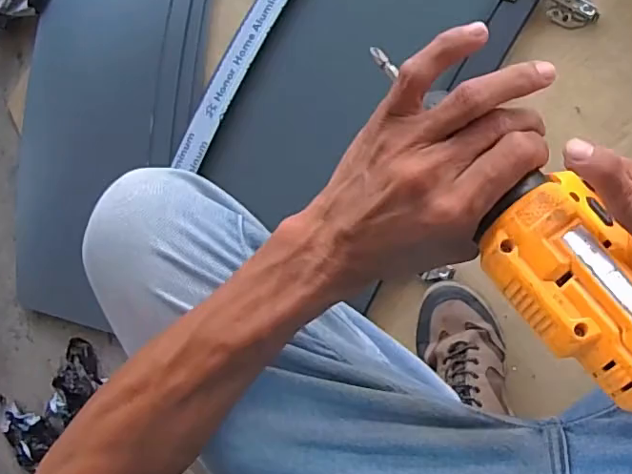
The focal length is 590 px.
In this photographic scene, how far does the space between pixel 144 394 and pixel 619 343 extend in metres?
0.241

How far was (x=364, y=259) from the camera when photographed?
289mm

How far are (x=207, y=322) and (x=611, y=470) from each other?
253 millimetres

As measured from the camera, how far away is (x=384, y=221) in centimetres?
27.0

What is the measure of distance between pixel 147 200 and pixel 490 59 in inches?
17.08

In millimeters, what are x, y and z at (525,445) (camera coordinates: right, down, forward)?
(121, 130, 327)

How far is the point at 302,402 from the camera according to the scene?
13.59 inches

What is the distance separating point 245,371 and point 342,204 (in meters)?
0.109

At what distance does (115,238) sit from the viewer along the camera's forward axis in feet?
1.166

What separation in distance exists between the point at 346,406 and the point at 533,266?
158 mm

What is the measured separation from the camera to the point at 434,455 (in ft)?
1.099

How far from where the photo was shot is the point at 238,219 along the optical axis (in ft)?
1.271

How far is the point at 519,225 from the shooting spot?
0.812 ft

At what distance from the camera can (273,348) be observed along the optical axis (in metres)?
0.324

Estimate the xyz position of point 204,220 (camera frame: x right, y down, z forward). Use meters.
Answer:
(-0.073, -0.009, 0.373)

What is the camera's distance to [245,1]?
762 mm

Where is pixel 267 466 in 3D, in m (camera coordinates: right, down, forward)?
(-0.039, 0.140, 0.348)
